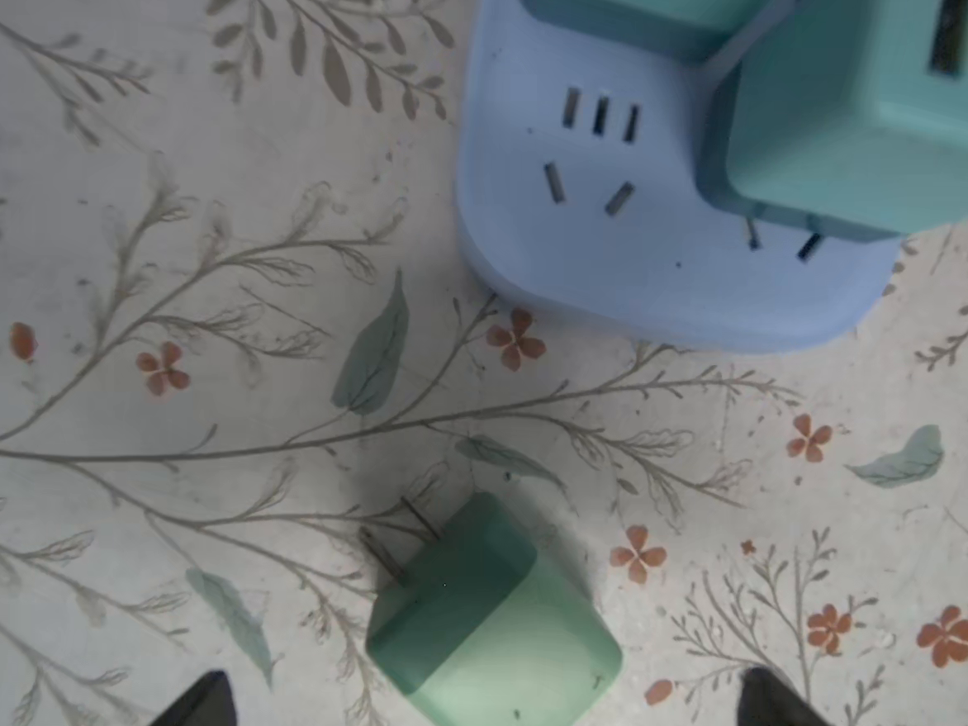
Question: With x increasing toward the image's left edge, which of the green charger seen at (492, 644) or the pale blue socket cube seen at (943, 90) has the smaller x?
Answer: the pale blue socket cube

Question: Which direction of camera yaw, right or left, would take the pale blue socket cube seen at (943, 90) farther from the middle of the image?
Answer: left

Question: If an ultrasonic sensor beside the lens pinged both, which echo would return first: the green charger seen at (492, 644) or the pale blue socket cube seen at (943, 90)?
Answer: the pale blue socket cube

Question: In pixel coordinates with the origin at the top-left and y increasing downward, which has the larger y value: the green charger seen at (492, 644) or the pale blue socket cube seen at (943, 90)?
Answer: the green charger

